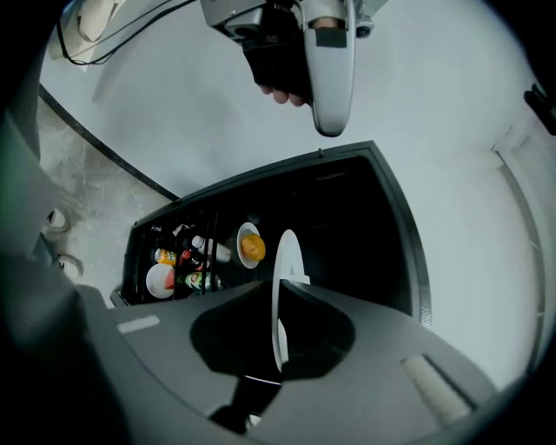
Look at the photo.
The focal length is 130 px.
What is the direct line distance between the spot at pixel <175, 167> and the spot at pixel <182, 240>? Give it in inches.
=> ~15.6 inches
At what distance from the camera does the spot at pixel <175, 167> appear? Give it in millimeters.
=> About 544 millimeters.
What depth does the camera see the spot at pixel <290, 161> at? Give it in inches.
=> Roughly 9.5 inches from the viewpoint.
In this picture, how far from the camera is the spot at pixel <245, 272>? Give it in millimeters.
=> Looks like 467 millimeters.
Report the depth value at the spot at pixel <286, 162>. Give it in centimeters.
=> About 24.3 centimeters.
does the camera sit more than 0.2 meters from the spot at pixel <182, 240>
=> Yes
